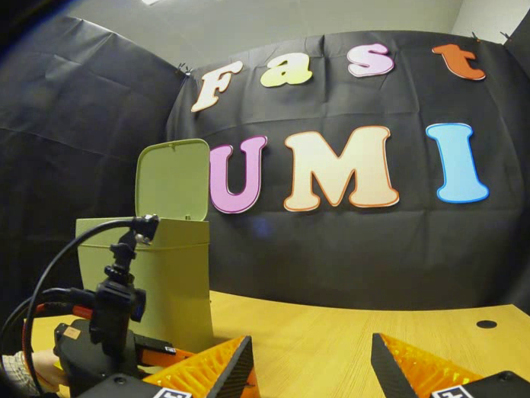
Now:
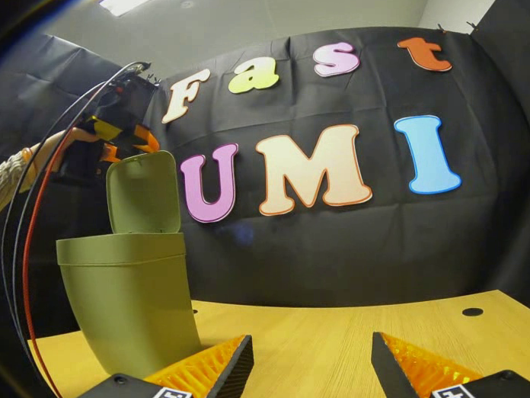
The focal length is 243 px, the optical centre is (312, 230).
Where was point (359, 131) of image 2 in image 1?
[390, 134]
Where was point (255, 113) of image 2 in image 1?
[286, 108]
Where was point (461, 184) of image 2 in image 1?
[488, 195]
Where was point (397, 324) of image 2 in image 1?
[411, 330]
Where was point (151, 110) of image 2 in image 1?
[181, 98]
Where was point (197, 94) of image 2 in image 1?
[228, 85]
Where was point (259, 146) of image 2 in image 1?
[288, 140]
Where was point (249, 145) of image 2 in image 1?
[278, 139]
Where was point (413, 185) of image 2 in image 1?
[440, 193]
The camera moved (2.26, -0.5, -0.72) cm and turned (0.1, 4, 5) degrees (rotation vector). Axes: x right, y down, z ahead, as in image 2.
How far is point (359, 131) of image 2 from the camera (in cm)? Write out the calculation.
Match in image 1: (390, 134)
Lens distortion: too large to triangulate
Depth by eye ≈ 75.6 cm
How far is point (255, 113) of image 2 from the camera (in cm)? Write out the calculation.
Match in image 1: (286, 108)
Lens distortion: too large to triangulate
Depth by eye ≈ 86.7 cm
